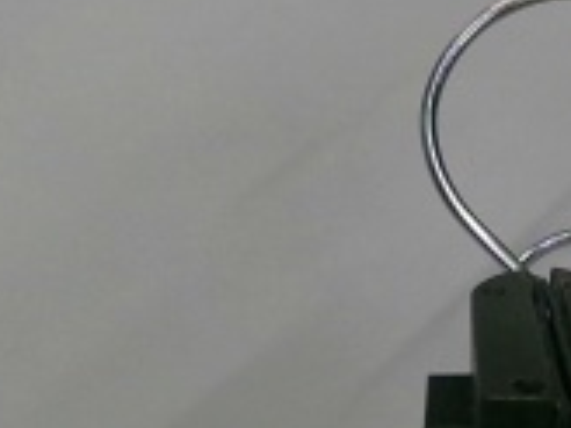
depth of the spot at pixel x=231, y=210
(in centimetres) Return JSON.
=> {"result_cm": 18.0}
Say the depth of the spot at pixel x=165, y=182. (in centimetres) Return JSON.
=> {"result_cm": 18.8}
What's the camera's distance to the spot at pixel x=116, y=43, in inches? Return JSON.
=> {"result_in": 8.5}
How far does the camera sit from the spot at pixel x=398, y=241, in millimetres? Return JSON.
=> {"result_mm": 169}
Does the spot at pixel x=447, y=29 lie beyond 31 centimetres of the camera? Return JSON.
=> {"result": false}
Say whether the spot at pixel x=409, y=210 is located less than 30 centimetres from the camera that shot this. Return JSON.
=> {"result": true}
